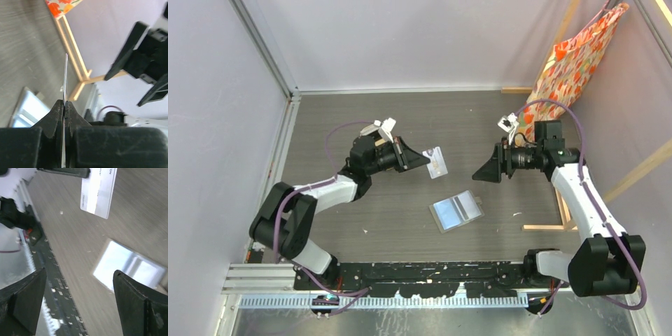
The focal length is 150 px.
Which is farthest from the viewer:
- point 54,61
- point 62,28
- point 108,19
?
point 108,19

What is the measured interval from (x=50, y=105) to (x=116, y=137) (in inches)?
15.56

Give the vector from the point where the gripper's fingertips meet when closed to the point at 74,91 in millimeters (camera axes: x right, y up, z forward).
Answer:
(-16, -8, 411)

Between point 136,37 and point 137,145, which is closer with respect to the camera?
point 137,145

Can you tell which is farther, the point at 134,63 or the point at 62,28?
the point at 62,28

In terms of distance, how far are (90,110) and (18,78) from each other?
1.302 ft

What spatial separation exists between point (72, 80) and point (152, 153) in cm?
54.9

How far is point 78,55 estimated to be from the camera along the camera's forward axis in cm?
57.4

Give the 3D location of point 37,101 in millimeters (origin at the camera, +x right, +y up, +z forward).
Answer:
(-108, -40, 338)

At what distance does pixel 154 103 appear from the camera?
0.814 m

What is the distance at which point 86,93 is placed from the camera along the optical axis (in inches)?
27.03

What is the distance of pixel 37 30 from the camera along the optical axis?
0.441 m

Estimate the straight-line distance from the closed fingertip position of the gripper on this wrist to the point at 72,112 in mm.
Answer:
45

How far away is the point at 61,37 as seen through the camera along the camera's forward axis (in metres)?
0.561

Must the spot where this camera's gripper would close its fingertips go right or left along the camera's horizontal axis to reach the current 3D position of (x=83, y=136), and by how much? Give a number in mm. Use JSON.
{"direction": "right", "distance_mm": 20}

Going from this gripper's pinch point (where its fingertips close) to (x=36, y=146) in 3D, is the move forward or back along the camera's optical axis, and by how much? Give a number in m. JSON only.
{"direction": "back", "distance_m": 0.115}

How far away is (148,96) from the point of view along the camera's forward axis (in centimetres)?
25.5

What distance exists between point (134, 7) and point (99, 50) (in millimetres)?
219

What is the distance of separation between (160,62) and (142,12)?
405 mm

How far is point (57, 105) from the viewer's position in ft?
0.406

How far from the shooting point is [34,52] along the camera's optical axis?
0.402 metres

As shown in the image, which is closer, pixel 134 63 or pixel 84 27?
pixel 134 63

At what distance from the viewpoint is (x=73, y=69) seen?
0.606 metres

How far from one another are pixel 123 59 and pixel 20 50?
0.235 m

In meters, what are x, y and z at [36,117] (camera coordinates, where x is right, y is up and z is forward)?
(-0.107, -0.076, 0.329)

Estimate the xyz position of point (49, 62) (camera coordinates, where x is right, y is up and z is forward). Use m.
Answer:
(-0.107, 0.067, 0.458)

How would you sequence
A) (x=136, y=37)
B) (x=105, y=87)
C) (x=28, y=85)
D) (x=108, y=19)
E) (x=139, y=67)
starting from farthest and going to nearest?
(x=105, y=87) > (x=108, y=19) > (x=28, y=85) > (x=139, y=67) > (x=136, y=37)
